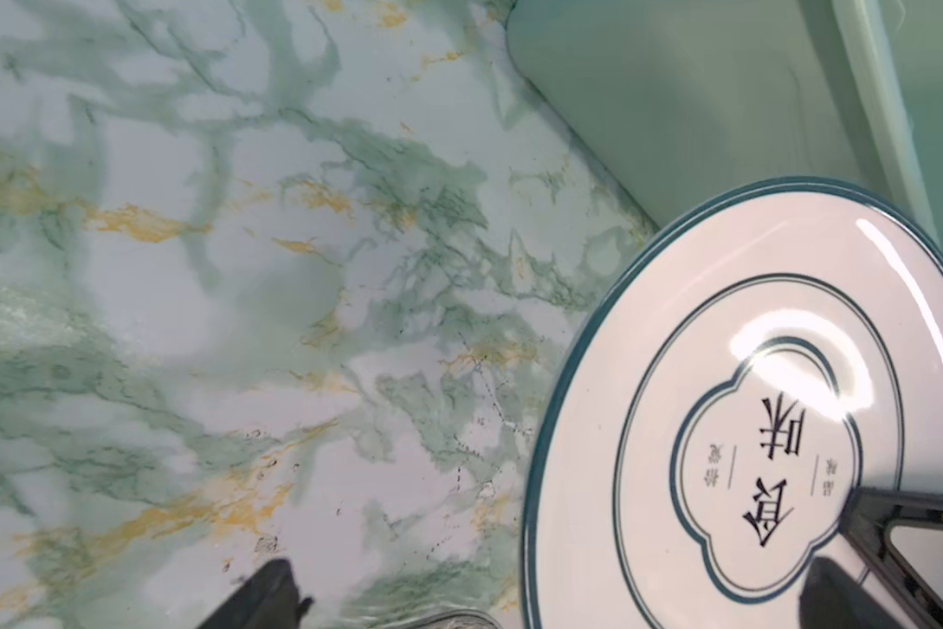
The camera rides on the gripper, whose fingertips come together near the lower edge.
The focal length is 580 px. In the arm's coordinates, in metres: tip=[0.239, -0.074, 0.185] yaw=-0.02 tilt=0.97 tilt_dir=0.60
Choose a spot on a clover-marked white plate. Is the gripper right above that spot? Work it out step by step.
Clover-marked white plate: at (778, 366)
Spot straight below the gripper: (159, 421)
Offset right in the image ≈ 0.113 m
Offset up in the image ≈ 0.021 m
Image right, in the arm's axes = (cos(yaw), sin(yaw)) = (cos(-0.02), sin(-0.02)) = (1.000, -0.020)
Image up, in the arm's axes = (-sin(yaw), cos(yaw)) = (0.020, 1.000)
Move = offset right × image right + offset up × image up = 0.113 × (1.000, -0.020) + 0.021 × (0.020, 1.000) = (0.113, 0.019) m
Target = tip + move = (0.239, -0.074) + (0.113, 0.019) = (0.352, -0.055) m
Distance to move = √(0.113² + 0.019²) = 0.115 m
Lined up (within 0.02 m)? 0.115 ≥ 0.02, so no
